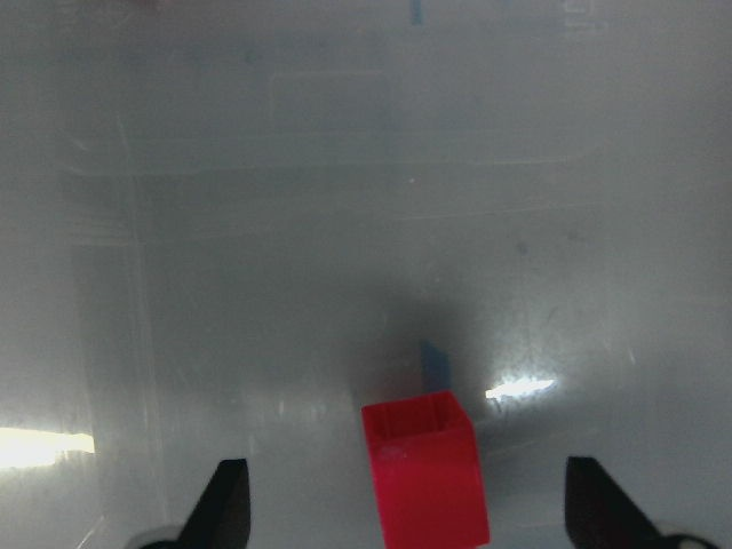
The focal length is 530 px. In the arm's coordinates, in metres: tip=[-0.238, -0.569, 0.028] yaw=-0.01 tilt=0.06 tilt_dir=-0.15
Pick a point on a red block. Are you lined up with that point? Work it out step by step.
Red block: pixel (426, 479)
Going straight down, the gripper lands at: (409, 466)
Gap right in the picture ~ 0.004 m
Gap up in the picture ~ 0.000 m
Picture right, in the arm's axes = (cos(yaw), sin(yaw)) = (cos(-0.01), sin(-0.01)) = (1.000, -0.010)
Picture up, in the arm's axes = (-sin(yaw), cos(yaw)) = (0.010, 1.000)
Move = gap right * picture right + gap up * picture up = 0.004 * (1.000, -0.010) + 0.000 * (0.010, 1.000) = (0.004, 0.000) m
Goal = tip + move = (-0.238, -0.569) + (0.004, 0.000) = (-0.234, -0.569) m
Length of the move = sqrt(0.004**2 + 0.000**2) = 0.004 m
Lined up (within 0.02 m)? 0.004 < 0.02, so yes
